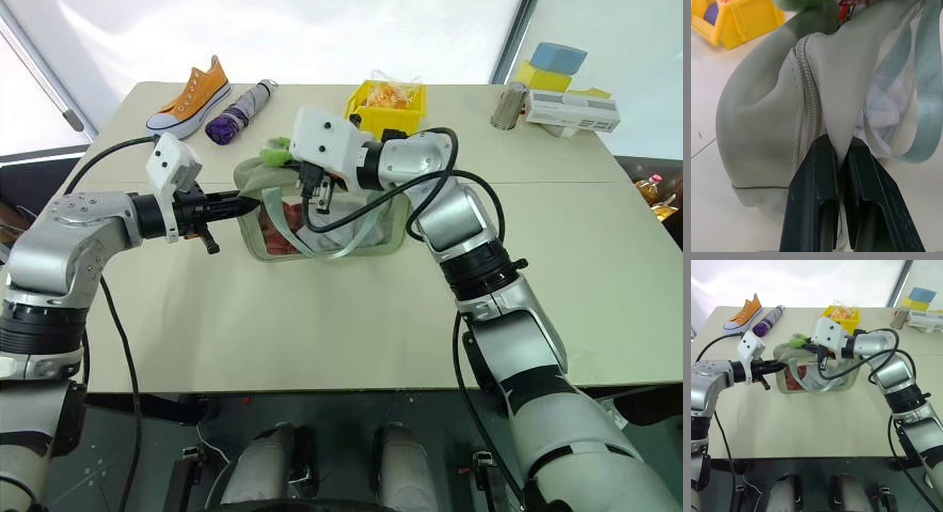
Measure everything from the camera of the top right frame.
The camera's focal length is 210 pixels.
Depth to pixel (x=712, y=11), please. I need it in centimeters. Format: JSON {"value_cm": 39}
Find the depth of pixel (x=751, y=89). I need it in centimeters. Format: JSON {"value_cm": 11}
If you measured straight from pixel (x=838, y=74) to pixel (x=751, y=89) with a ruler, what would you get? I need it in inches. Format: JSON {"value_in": 2}
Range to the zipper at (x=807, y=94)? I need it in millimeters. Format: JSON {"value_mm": 95}
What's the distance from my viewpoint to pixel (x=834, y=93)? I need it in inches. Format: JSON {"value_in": 3}
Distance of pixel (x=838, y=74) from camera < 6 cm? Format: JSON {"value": false}
